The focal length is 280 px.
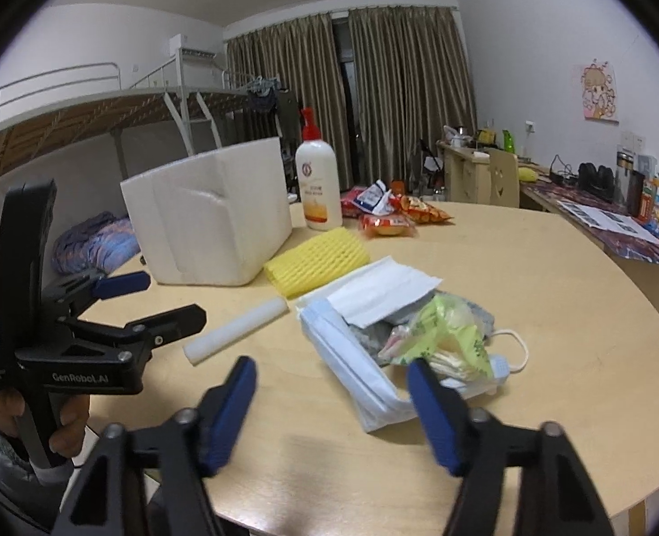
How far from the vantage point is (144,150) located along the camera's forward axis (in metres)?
2.191

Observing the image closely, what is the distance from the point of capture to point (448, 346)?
0.131 m

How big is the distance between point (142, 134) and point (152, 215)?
9.360 ft

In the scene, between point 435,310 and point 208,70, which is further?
point 208,70

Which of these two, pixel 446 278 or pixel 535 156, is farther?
pixel 535 156

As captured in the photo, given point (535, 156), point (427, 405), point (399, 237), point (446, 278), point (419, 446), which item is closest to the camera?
point (427, 405)

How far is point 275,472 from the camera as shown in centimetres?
12.3

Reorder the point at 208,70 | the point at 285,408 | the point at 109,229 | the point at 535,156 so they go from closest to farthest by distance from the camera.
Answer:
the point at 285,408
the point at 109,229
the point at 535,156
the point at 208,70

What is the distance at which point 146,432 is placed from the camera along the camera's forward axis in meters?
0.061

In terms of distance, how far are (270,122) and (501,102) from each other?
296.3 centimetres

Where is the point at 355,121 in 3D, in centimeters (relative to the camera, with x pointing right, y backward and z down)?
(35.2, -338.6, -201.9)

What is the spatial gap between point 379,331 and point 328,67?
12.691 feet

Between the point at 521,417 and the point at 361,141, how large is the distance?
12.393 ft

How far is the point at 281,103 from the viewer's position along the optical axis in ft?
9.772

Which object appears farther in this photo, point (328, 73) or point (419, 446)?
point (328, 73)

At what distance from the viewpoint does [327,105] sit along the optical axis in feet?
10.585

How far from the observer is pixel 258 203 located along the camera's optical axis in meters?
0.329

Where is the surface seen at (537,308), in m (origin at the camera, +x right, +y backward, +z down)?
(0.213, -0.220, 0.037)

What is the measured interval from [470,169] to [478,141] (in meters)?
1.089

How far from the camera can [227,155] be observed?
0.254m

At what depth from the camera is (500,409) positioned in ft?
0.454

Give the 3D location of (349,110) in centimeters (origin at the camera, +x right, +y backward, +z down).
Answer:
(26.6, -332.4, -216.3)

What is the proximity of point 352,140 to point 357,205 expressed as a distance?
3500mm
